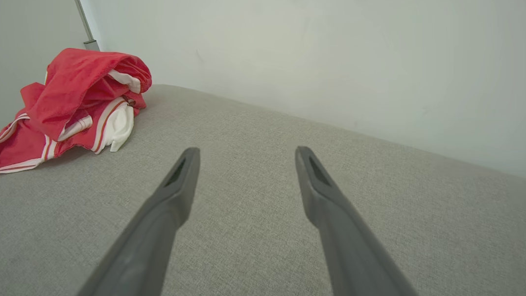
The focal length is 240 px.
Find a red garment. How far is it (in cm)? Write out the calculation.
Location: (97, 81)
Endpoints: (8, 172), (127, 54)
Span in the image = √((127 - 8)² + (172 - 54)²) = 168 px
Real span ≈ 23.6 cm
Depth = focal length × real span / span in the image = 240 × 23.6 / 168 = 33.7 cm
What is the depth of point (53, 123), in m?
0.30
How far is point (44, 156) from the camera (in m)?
0.30
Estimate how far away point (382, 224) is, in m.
0.23
